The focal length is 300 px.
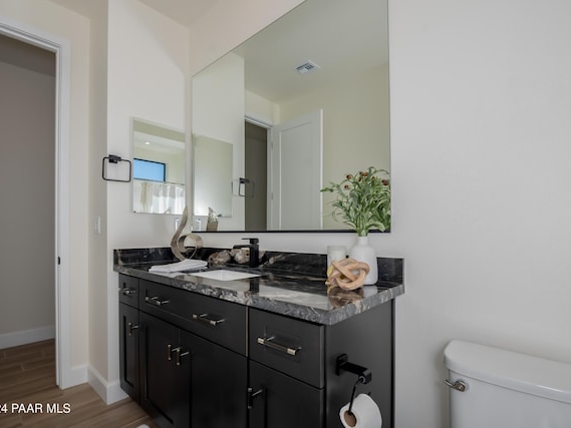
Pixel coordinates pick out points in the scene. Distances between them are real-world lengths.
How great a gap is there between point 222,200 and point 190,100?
888 mm

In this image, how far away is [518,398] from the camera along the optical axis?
0.79 m

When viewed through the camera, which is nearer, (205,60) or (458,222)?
(458,222)

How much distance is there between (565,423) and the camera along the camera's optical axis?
2.42ft

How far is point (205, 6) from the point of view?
2197 millimetres

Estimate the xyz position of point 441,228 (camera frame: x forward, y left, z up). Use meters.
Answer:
(1.13, -0.59, -0.05)

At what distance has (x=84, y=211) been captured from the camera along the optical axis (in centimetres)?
224

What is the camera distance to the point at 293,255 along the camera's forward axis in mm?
1616

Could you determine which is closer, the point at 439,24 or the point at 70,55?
the point at 439,24

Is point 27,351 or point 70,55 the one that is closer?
point 70,55

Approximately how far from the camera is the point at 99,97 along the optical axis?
210 centimetres

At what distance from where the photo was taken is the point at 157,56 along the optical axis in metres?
2.26

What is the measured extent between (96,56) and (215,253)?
1.62 m

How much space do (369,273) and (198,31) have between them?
2261 mm

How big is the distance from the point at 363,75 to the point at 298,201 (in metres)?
0.70

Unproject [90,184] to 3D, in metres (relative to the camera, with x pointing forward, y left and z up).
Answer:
(2.21, 1.40, 0.21)

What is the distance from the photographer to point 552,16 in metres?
0.91

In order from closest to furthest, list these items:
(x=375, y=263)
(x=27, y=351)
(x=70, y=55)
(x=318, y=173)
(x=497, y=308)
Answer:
1. (x=497, y=308)
2. (x=375, y=263)
3. (x=318, y=173)
4. (x=70, y=55)
5. (x=27, y=351)

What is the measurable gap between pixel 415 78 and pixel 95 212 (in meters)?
2.13

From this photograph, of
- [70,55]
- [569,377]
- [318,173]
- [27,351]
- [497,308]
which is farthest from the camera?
[27,351]

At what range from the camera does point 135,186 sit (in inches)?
83.6

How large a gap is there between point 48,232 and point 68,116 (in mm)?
1542

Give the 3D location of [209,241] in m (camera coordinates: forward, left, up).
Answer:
(2.28, 0.57, -0.20)
